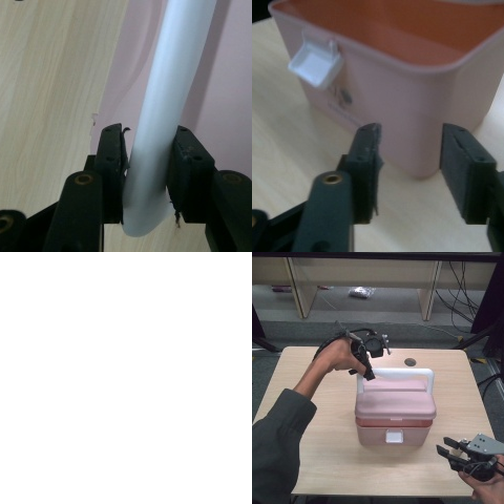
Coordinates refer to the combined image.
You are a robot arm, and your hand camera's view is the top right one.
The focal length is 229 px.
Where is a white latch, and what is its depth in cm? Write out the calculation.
Location: (316, 63)
Edges: (306, 82), (328, 41)
Size in pixels = √((328 - 306)² + (82 - 41)²) = 47 px
True size ≈ 3.7 cm
Depth = focal length × true size / size in pixels = 229 × 3.7 / 47 = 18.0 cm
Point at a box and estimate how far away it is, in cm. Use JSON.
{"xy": [419, 105], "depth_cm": 15.7}
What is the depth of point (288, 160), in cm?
25.0
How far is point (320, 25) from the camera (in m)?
0.28
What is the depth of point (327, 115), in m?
0.29
